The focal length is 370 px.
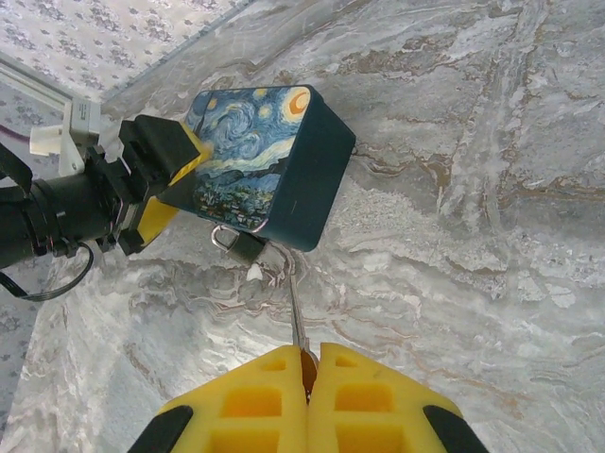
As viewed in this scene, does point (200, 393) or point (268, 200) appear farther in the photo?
point (268, 200)

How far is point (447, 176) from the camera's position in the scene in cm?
28.6

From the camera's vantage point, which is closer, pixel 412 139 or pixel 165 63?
pixel 412 139

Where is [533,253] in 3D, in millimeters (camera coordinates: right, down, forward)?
(148, 17, 236)

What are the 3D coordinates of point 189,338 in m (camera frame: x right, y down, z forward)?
(-0.125, 0.122, 0.401)

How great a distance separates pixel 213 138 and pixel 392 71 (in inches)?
7.20

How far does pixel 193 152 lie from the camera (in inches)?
12.31

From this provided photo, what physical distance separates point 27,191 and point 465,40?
0.368 meters

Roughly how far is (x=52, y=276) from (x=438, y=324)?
68.9 centimetres

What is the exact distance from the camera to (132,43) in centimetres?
66.8

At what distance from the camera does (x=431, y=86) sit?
31.9 centimetres

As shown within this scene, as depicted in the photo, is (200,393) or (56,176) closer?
(200,393)

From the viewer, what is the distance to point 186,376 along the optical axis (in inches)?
15.22

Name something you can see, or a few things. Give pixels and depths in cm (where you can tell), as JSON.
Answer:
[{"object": "blue painted box", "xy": [269, 160], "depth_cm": 29.7}, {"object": "padlock", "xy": [244, 247], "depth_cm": 36.6}, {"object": "key", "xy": [298, 316]}]

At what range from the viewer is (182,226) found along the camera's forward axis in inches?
18.58

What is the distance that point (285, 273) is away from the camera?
0.352 m

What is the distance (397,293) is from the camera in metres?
0.281

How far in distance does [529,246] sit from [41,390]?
2.237 feet
